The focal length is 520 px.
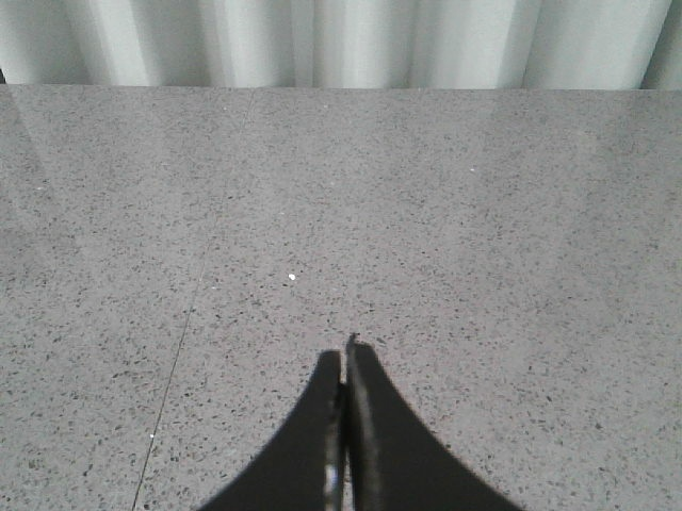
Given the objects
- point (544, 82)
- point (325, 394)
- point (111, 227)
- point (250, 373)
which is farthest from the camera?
point (544, 82)

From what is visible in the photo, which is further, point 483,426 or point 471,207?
point 471,207

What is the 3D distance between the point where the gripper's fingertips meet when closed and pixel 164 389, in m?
0.214

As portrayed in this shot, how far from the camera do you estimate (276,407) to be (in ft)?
0.952

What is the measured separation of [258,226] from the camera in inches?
16.08

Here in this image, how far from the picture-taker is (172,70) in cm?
59.9

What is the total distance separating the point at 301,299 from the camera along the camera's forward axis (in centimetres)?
35.1

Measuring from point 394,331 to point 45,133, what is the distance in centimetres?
40.1

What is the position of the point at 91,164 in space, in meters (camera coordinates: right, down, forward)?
(-0.220, -0.070, 0.473)

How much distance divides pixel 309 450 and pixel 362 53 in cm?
56.1

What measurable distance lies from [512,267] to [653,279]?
0.318 feet

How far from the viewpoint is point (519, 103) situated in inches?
22.65

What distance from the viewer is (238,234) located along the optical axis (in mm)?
400

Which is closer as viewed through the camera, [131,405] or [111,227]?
[131,405]

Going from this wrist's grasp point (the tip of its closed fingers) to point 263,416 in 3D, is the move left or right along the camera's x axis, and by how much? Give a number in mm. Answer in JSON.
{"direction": "left", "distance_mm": 43}

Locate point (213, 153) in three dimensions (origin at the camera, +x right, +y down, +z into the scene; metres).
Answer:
(-0.115, -0.083, 0.489)

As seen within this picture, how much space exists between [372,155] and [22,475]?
1.167 feet

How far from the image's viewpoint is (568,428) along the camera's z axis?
0.930 feet

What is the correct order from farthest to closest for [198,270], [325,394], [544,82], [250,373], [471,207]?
[544,82]
[471,207]
[198,270]
[250,373]
[325,394]

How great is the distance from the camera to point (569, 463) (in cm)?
26.9

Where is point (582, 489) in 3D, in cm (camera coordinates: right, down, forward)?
(12.0, 12.1, 25.9)

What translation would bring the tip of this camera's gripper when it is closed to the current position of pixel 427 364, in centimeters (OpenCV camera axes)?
(5.1, 4.1, 19.7)

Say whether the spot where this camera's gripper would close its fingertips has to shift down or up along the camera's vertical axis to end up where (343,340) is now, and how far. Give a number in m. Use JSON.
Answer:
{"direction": "down", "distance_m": 0.028}

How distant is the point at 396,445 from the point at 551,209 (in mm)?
396

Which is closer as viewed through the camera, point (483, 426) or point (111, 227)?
point (483, 426)

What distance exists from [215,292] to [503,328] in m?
0.190

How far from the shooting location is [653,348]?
325 millimetres
